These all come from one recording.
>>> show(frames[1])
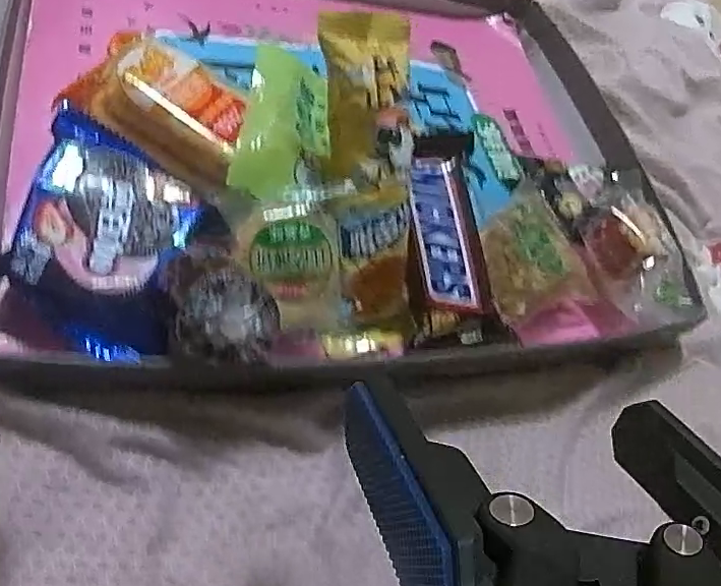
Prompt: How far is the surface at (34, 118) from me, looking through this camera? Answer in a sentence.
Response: From the viewpoint of this photo, the surface at (34, 118) is 206 mm away.

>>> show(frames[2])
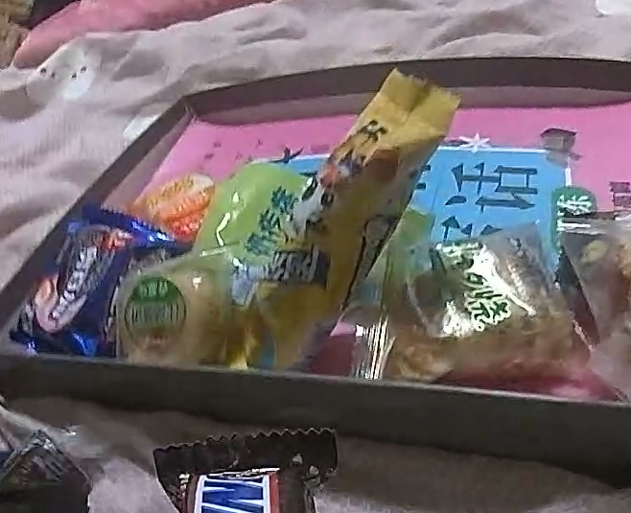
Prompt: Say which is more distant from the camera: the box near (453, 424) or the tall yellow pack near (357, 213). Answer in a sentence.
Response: Depth comparison of the box near (453, 424) and the tall yellow pack near (357, 213): the farther is the tall yellow pack.

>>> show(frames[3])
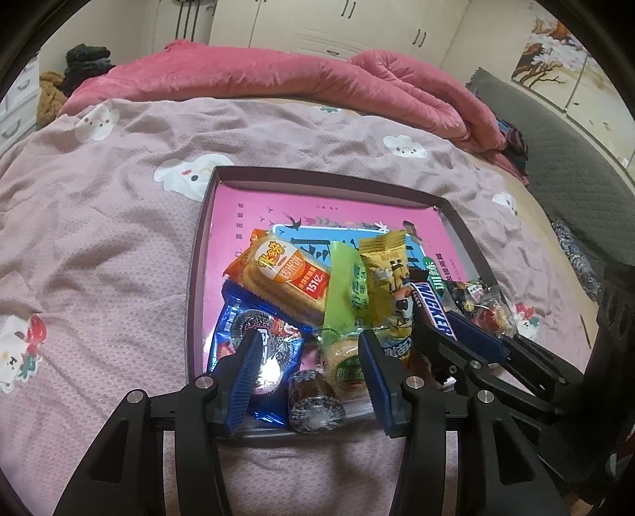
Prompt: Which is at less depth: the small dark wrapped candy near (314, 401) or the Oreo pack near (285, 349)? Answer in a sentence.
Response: Out of the small dark wrapped candy near (314, 401) and the Oreo pack near (285, 349), closest to the camera is the small dark wrapped candy.

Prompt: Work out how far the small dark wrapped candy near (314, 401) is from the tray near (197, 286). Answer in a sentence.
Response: Taking depth into account, the small dark wrapped candy near (314, 401) and the tray near (197, 286) are 105 mm apart.

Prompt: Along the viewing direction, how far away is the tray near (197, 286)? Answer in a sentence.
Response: Seen from the camera, the tray near (197, 286) lies at a depth of 152 mm.

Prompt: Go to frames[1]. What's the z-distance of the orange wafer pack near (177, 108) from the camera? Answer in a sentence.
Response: The photo places the orange wafer pack near (177, 108) at a depth of 207 mm.

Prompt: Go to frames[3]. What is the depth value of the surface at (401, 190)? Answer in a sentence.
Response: Judging by eye, the surface at (401, 190) is 282 mm from the camera.

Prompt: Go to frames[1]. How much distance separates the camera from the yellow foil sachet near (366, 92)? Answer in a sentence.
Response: The range from the camera to the yellow foil sachet near (366, 92) is 193 mm.

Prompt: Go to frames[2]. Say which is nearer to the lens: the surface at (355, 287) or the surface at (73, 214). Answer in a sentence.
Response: Between the surface at (355, 287) and the surface at (73, 214), the one that comes first in depth is the surface at (355, 287).

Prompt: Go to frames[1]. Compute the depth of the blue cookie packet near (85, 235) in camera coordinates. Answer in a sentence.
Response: The estimated depth of the blue cookie packet near (85, 235) from the camera is 167 mm.

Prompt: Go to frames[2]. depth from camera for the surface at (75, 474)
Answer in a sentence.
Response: The surface at (75, 474) lies at roughly 173 mm from the camera.

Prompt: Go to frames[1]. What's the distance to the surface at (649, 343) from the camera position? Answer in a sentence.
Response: In camera coordinates, the surface at (649, 343) has a depth of 264 mm.

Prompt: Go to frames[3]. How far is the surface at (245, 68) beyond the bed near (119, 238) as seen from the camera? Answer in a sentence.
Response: The surface at (245, 68) is more remote from the camera than the bed near (119, 238) by 254 mm.

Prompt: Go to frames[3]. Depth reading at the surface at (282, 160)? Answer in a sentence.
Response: In camera coordinates, the surface at (282, 160) has a depth of 279 mm.

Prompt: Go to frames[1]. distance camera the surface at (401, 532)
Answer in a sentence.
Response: Judging by eye, the surface at (401, 532) is 95 mm from the camera.

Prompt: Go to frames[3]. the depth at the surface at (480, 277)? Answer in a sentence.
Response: The depth of the surface at (480, 277) is 248 mm.

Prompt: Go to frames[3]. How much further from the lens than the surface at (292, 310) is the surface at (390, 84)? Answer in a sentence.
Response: Seen from the camera, the surface at (390, 84) lies further off than the surface at (292, 310) by about 393 mm.

